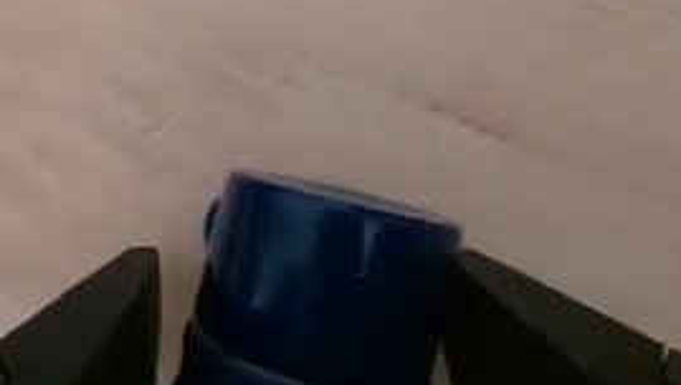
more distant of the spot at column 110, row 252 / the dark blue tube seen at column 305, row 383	the spot at column 110, row 252
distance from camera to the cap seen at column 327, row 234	0.09 meters
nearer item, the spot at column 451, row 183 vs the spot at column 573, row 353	the spot at column 573, row 353
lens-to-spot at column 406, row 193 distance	0.12 meters
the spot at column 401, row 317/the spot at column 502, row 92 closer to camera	the spot at column 401, row 317
